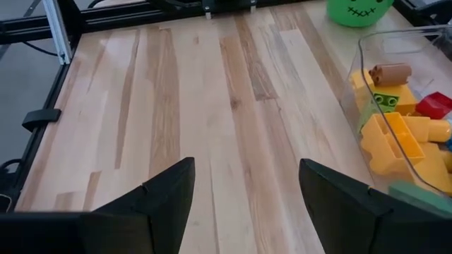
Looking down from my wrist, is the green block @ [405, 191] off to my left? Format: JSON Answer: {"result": false}
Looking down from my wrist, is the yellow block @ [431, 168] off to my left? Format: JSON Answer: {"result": false}
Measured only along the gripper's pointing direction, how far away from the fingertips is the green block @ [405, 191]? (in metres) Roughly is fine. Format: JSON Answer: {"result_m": 0.11}
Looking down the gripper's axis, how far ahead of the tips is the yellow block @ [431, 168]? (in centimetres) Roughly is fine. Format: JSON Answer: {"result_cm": 14}
